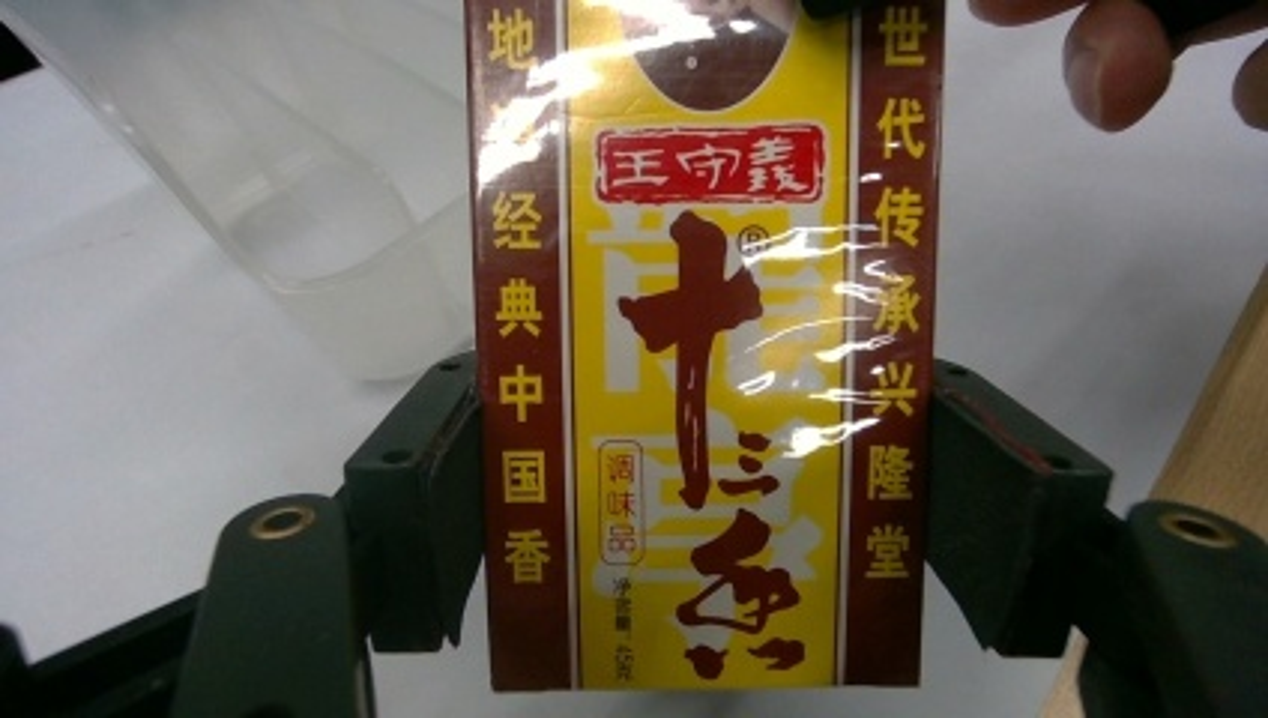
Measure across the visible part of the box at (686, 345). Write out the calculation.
Real size: about 5.2 cm
Edge pixels: (479, 345), (931, 345)
Apparent size = 931 - 479 = 452 px
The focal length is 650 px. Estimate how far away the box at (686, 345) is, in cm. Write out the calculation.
Depth = focal length * real size / apparent size = 650 * 5.2 / 452 = 7.5 cm
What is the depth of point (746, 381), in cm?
7.5
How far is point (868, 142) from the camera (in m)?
0.073
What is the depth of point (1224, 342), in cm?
18.2
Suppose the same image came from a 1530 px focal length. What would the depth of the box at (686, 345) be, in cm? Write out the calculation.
Depth = focal length * real size / apparent size = 1530 * 5.2 / 452 = 17.6 cm
